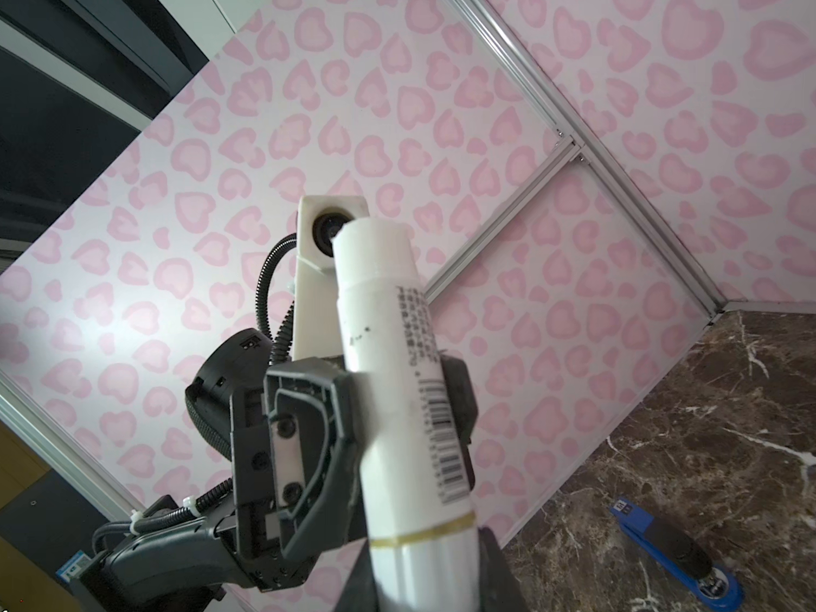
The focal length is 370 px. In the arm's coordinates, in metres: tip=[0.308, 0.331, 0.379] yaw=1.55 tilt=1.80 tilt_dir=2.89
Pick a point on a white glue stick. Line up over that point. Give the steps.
White glue stick: pixel (422, 530)
Spot straight below the gripper: (420, 522)
Offset right in the image ≈ 0.009 m
Offset up in the image ≈ -0.022 m
Image right, in the arm's axes = (cos(yaw), sin(yaw)) = (cos(1.55), sin(1.55)) = (0.021, 1.000)
Image up, in the arm's axes = (-sin(yaw), cos(yaw)) = (-1.000, 0.021)
Move = offset right · image right + offset up · image up = 0.009 · (0.021, 1.000) + (-0.022) · (-1.000, 0.021) = (0.022, 0.009) m
Target = tip + move = (0.308, 0.331) + (0.022, 0.009) = (0.330, 0.340) m
Distance to move = √(0.022² + 0.009²) = 0.024 m
Lined up to begin with (within 0.02 m)? 0.024 ≥ 0.02, so no
